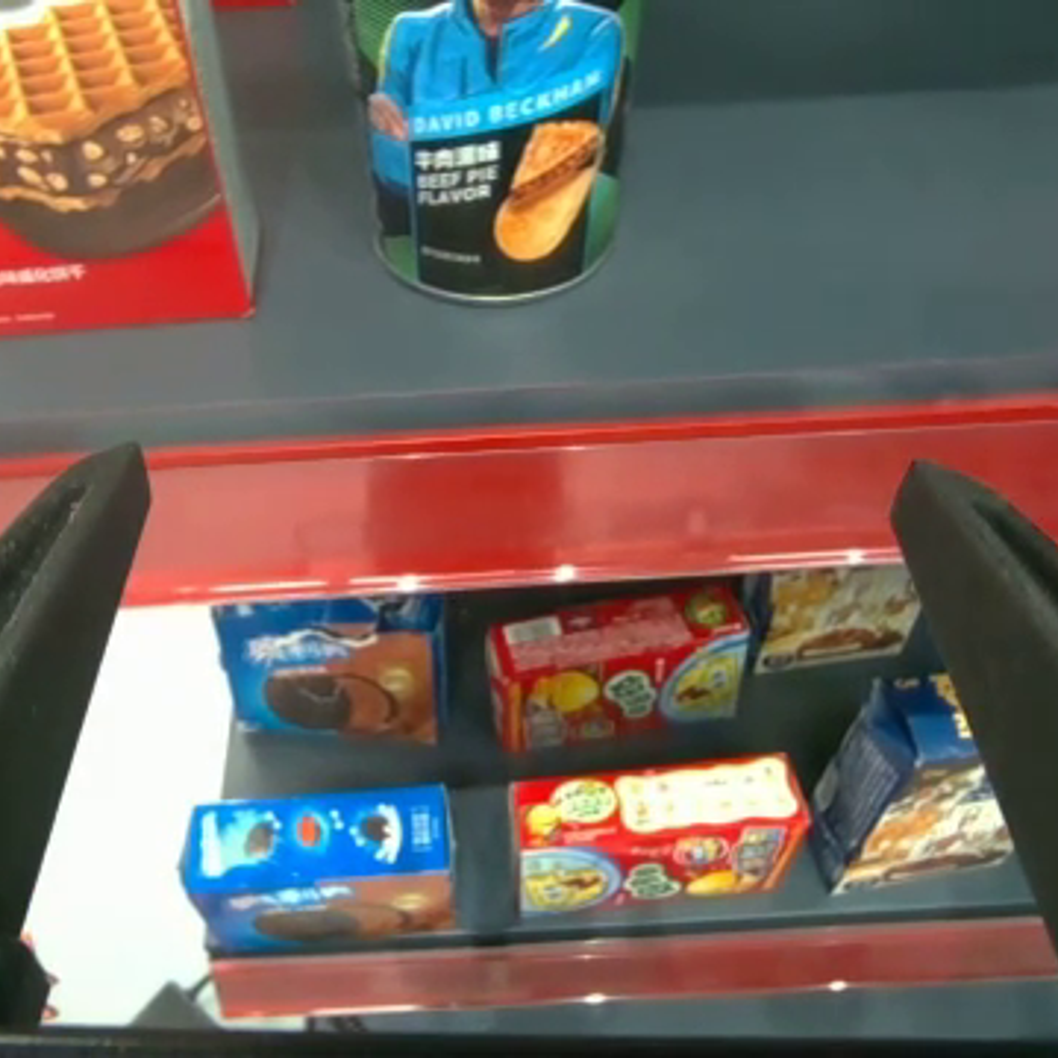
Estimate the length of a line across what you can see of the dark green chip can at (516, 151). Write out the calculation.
Physical size ≈ 5.9 cm
Opposite edges: (371, 151), (621, 151)
Size in pixels = 621 - 371 = 250 px
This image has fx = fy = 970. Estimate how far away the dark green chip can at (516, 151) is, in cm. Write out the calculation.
Depth = focal length * physical size / size in pixels = 970 * 5.9 / 250 = 22.9 cm
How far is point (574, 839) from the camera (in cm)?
46.8
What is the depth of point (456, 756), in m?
0.579
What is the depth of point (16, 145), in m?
0.207
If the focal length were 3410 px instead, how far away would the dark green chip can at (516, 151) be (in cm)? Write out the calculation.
Depth = focal length * physical size / size in pixels = 3410 * 5.9 / 250 = 80.5 cm
